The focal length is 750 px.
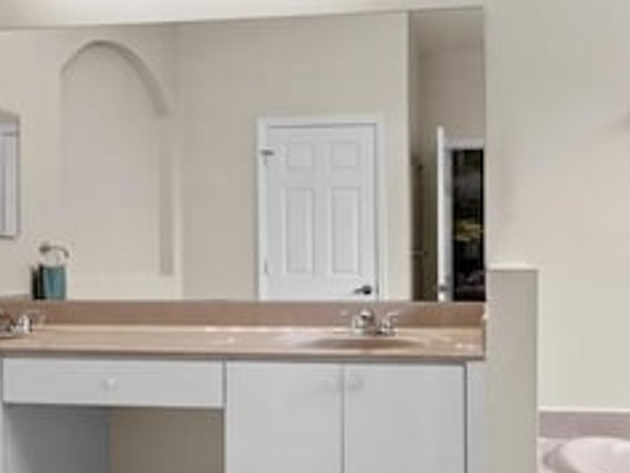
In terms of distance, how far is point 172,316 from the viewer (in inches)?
102

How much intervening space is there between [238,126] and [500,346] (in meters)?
1.22

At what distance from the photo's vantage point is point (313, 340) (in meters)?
2.29

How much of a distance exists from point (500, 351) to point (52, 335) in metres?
1.53

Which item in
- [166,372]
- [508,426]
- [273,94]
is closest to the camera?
[508,426]

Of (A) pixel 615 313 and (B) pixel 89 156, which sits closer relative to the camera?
(A) pixel 615 313

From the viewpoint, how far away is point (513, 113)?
2.27m

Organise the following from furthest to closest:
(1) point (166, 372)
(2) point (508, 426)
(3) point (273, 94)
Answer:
(3) point (273, 94)
(1) point (166, 372)
(2) point (508, 426)

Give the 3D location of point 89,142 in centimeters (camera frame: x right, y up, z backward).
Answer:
(-74, 31, -269)

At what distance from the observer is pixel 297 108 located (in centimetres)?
245

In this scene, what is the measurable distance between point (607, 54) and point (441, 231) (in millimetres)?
733

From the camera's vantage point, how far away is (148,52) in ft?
8.64

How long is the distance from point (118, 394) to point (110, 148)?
94cm

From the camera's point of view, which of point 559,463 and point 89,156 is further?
point 89,156

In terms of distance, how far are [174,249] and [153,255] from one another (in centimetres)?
8

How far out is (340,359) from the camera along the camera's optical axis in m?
1.92

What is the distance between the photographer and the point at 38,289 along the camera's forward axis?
2723 millimetres

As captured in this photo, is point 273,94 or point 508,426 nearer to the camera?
point 508,426

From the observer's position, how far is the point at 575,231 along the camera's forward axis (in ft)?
7.26

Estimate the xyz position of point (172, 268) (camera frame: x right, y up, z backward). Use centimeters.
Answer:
(-46, -11, -259)

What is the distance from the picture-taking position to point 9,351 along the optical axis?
219 cm

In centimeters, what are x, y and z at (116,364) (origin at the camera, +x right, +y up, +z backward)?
(-52, -35, -210)

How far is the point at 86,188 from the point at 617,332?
5.97ft
